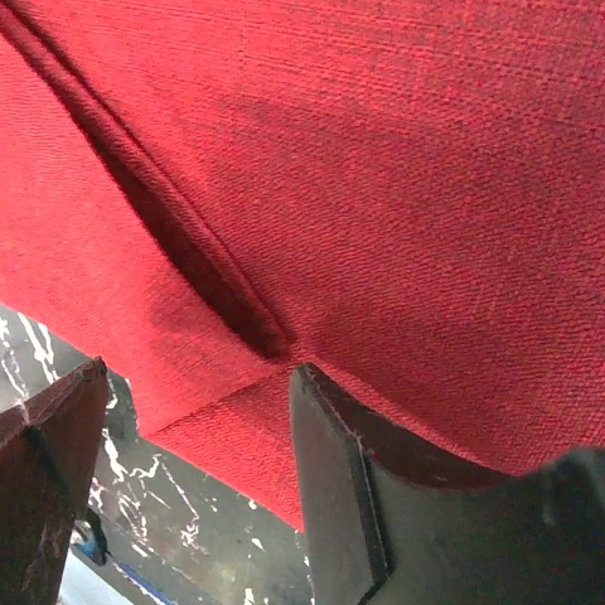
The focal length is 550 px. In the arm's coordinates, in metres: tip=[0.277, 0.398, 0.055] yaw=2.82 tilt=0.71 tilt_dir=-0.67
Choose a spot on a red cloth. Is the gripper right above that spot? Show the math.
Red cloth: pixel (409, 192)
Going straight down, the gripper lands at: (235, 338)
Error right in the picture ≈ 0.037 m
Error up in the picture ≈ 0.052 m
Picture right, in the arm's axes = (cos(yaw), sin(yaw)) = (cos(2.82), sin(2.82)) = (-0.949, 0.316)
Picture up, in the arm's axes = (-sin(yaw), cos(yaw)) = (-0.316, -0.949)
Move = error right * picture right + error up * picture up = 0.037 * (-0.949, 0.316) + 0.052 * (-0.316, -0.949) = (-0.052, -0.038) m
Target = tip + move = (0.277, 0.398) + (-0.052, -0.038) = (0.225, 0.360) m
Distance to move = sqrt((-0.052)^2 + (-0.038)^2) = 0.064 m
Lined up (within 0.02 m)? 0.064 >= 0.02, so no
